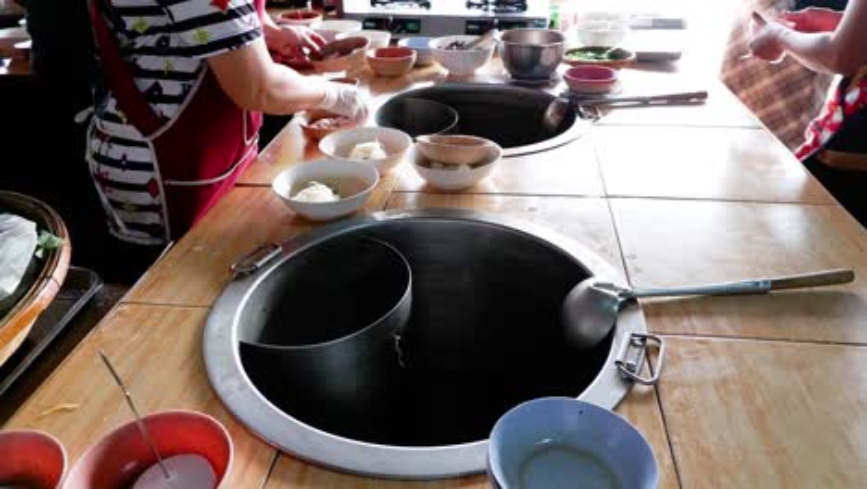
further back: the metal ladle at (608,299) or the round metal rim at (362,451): The metal ladle
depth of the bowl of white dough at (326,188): 1.39 metres
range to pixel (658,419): 0.97 metres
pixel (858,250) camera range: 1.22 metres
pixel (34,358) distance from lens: 1.28 metres
